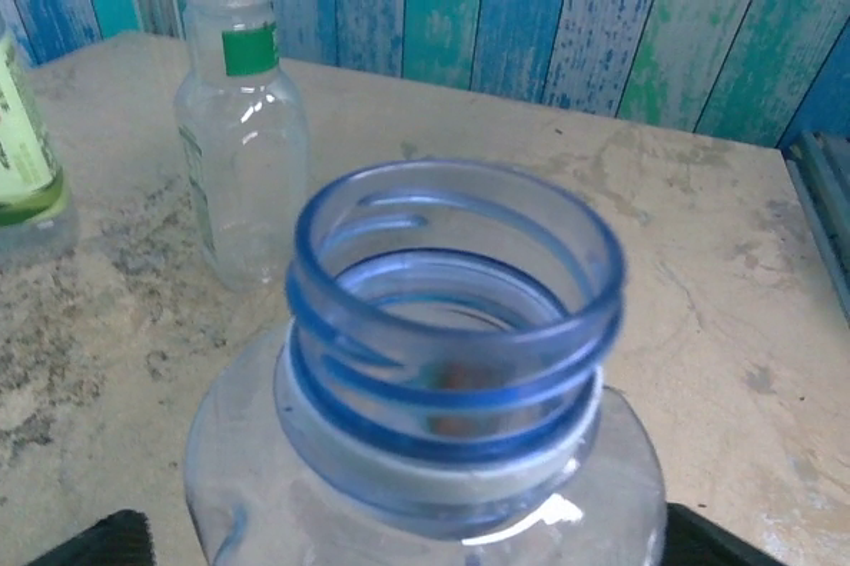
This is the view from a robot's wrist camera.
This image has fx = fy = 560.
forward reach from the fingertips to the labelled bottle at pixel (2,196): 0.224 m
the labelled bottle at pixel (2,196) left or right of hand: left
